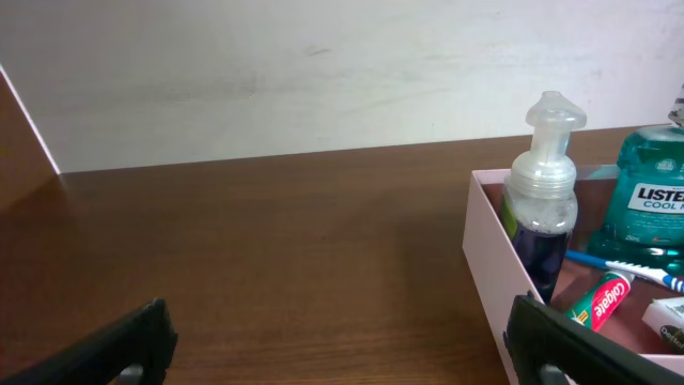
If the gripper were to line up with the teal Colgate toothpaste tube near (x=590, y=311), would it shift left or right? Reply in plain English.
With respect to the fingers, the teal Colgate toothpaste tube near (x=590, y=311) is located on the right.
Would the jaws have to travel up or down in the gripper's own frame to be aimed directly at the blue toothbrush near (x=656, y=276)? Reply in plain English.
For pointing at the blue toothbrush near (x=656, y=276), the required vertical shift in the tool frame is down.
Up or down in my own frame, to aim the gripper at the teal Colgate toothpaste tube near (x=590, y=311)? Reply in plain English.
For pointing at the teal Colgate toothpaste tube near (x=590, y=311), the required vertical shift in the end effector's frame is down.
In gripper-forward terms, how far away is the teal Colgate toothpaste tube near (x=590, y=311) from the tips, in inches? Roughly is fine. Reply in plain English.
The teal Colgate toothpaste tube near (x=590, y=311) lies ahead of the gripper tips, along the gripper axis, by 5in.
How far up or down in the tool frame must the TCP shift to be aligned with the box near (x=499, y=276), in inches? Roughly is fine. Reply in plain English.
The gripper's vertical error to the box near (x=499, y=276), expressed in its own frame, is 4in down.
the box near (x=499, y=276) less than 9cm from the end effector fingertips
No.
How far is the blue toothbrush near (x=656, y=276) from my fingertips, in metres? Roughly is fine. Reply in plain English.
From the fingertips, the distance to the blue toothbrush near (x=656, y=276) comes to 0.34m.
